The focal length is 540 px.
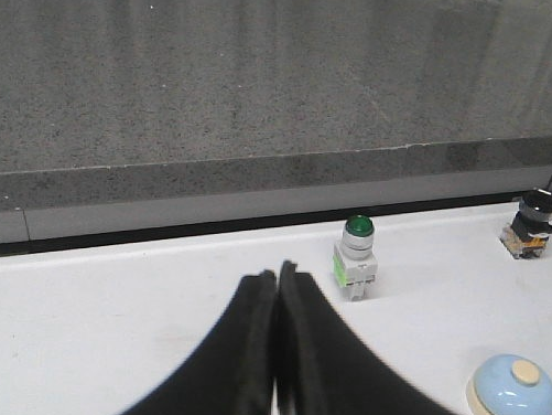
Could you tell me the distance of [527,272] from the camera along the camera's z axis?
556 millimetres

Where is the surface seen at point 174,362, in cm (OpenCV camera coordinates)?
(-8.1, 12.4, 44.1)

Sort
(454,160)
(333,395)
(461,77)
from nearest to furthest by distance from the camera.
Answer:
(333,395)
(454,160)
(461,77)

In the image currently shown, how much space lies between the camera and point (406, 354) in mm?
465

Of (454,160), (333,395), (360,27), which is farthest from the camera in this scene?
(360,27)

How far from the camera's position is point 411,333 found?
482 mm

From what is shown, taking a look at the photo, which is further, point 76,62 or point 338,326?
point 76,62

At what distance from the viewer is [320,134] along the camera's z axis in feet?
1.819

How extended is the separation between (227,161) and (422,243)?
9.03 inches

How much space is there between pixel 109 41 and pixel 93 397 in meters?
0.472

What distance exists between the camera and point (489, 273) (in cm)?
55.1

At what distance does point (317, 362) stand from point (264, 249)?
0.472 m

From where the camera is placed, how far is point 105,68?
63.7 cm

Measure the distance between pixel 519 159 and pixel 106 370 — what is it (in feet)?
1.542

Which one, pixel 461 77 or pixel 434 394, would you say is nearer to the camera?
pixel 434 394

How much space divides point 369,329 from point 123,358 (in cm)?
20.9

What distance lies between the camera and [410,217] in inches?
24.08

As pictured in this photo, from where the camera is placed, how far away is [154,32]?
744mm

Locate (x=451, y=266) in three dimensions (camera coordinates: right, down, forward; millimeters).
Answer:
(178, 60, 554)

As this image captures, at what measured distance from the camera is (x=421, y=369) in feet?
1.492

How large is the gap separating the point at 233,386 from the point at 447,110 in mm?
596

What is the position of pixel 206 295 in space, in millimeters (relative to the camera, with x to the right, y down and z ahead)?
(-64, 80, 499)

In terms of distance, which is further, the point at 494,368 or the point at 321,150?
the point at 321,150
